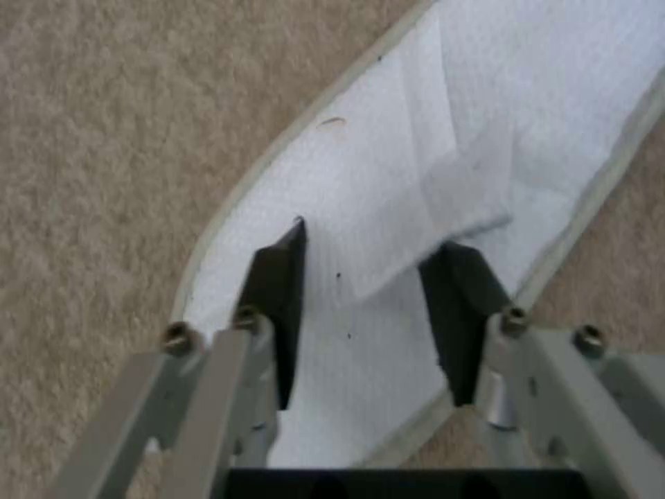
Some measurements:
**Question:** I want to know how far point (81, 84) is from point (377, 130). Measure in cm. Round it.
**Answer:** My estimate is 15 centimeters.

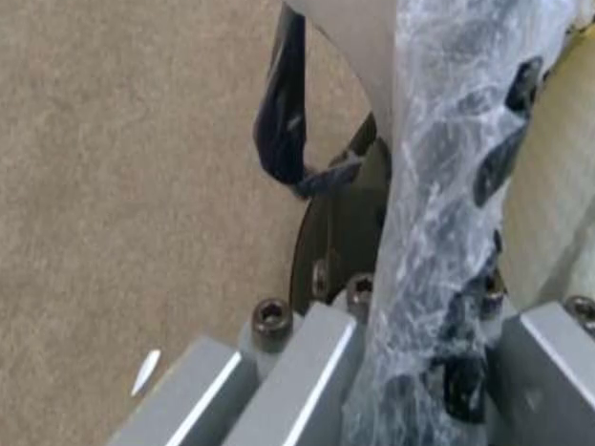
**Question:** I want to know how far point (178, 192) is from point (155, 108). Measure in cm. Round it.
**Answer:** My estimate is 6 centimeters.

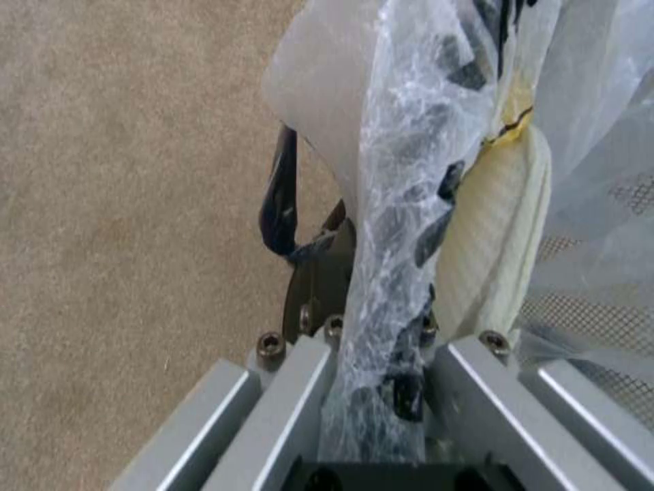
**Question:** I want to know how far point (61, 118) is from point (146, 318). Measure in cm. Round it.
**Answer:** My estimate is 23 centimeters.

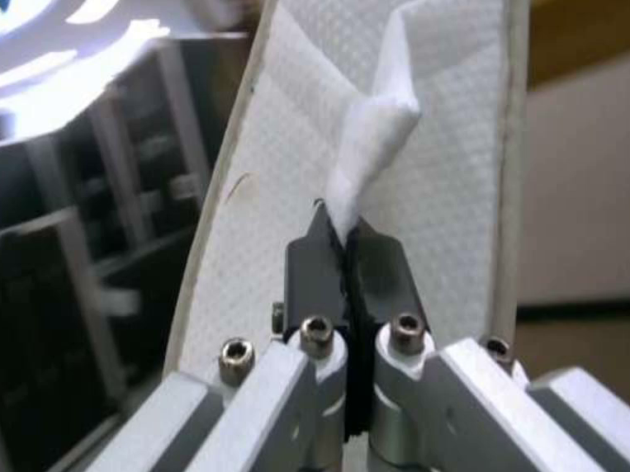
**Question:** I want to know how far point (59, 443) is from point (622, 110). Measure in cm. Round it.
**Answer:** My estimate is 198 centimeters.

